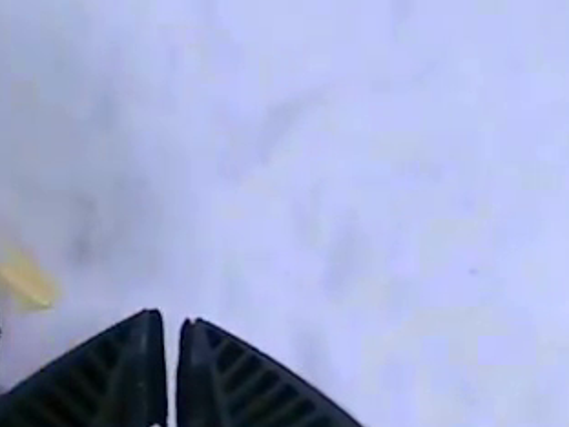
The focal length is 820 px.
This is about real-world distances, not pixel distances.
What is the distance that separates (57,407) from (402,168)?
6.6 cm

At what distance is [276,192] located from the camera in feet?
0.442

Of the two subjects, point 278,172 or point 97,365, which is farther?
point 278,172

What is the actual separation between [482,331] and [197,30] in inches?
2.70

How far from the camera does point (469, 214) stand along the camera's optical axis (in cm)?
13.7

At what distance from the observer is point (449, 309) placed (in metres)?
0.141

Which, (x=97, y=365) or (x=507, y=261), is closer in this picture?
(x=97, y=365)

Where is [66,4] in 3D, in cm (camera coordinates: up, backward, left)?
(3.3, -12.6, 3.4)

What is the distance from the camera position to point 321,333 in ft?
0.462

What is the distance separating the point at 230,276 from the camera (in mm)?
138

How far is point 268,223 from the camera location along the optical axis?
136 millimetres

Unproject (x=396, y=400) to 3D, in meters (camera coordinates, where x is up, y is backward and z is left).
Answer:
(-0.032, -0.144, -0.019)

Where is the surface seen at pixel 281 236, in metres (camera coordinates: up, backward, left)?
(-0.004, -0.137, 0.000)

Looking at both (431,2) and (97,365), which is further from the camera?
(431,2)

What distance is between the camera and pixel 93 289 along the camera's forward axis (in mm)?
138

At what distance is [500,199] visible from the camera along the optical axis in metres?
0.137

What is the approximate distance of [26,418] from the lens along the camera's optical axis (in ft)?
0.318

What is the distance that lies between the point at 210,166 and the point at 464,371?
5.5 centimetres

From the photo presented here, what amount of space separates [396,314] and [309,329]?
0.049ft

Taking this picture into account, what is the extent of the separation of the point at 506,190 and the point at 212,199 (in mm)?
47
